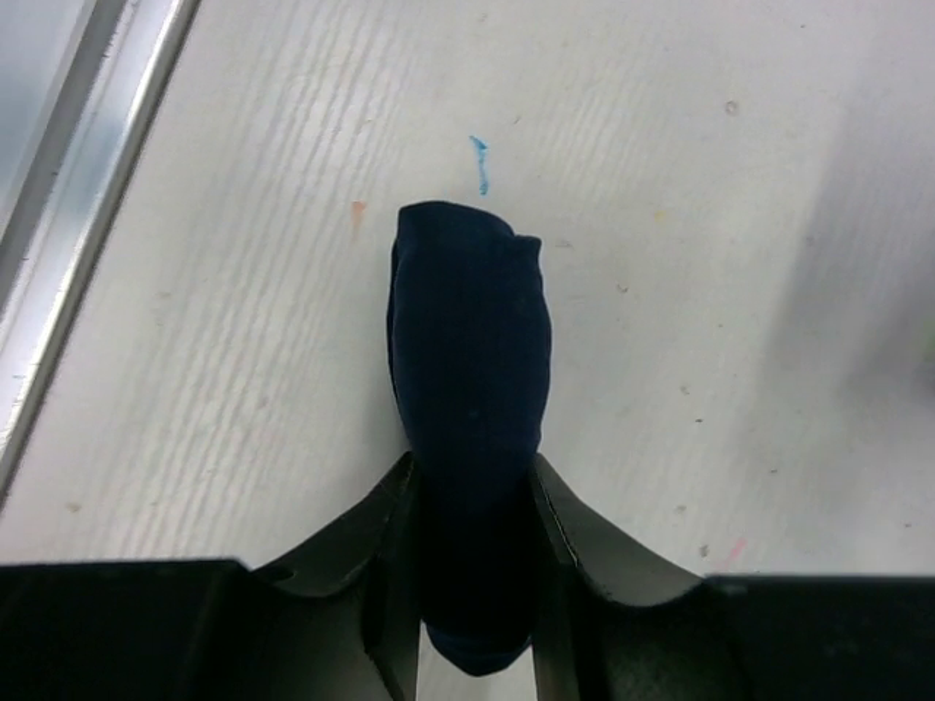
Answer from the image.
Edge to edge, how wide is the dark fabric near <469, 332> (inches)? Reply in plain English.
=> The dark fabric near <469, 332> has a width of 1.1 in.
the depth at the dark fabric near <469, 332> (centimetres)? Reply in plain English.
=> The dark fabric near <469, 332> lies at roughly 11.9 cm from the camera.
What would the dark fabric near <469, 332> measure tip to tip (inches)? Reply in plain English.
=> The real-world length of the dark fabric near <469, 332> comes to approximately 3.9 in.
